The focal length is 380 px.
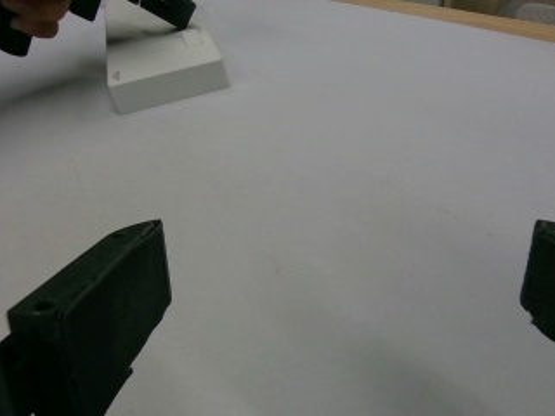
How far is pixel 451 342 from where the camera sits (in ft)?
0.46

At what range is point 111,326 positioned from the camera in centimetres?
7.3

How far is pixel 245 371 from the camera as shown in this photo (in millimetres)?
144

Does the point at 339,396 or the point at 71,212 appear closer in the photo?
the point at 339,396

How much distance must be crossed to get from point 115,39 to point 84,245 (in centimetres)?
22.4

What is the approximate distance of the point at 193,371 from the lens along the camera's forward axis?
14.7cm

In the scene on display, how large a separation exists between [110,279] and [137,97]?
0.25 m

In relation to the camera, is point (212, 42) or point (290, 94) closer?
point (290, 94)

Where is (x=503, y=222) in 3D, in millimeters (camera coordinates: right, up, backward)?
(110, -7, -174)

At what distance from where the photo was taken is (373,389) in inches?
5.19

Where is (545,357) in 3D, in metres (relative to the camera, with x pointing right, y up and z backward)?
(0.098, -0.055, -0.129)

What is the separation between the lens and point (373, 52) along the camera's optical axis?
0.32 meters

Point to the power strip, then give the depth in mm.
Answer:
(162, 73), 284 mm

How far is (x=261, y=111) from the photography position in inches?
10.80

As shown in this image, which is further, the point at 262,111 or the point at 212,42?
the point at 212,42

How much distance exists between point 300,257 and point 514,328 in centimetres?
9.3

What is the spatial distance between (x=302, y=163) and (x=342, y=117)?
0.06 m

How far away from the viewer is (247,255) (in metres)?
0.18
